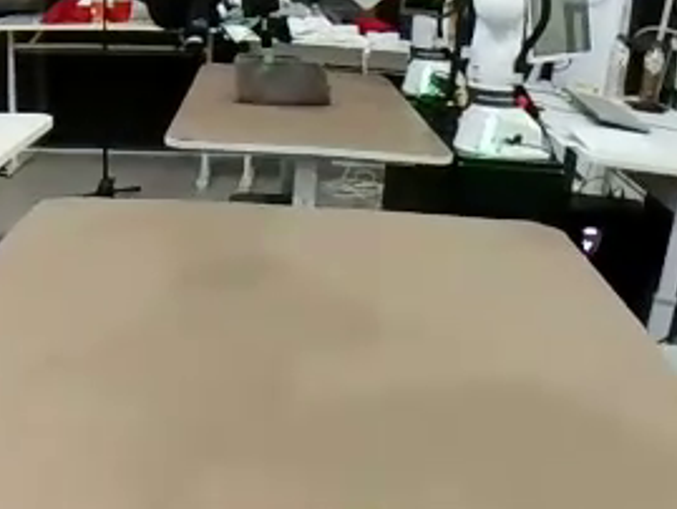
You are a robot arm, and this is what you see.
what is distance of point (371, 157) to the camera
187.5 centimetres
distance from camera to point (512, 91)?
199.3 centimetres
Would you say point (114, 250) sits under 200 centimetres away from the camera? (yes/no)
Yes
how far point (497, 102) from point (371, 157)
33.4 centimetres
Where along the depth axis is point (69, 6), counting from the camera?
438.7 centimetres
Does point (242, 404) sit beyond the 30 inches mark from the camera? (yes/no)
No
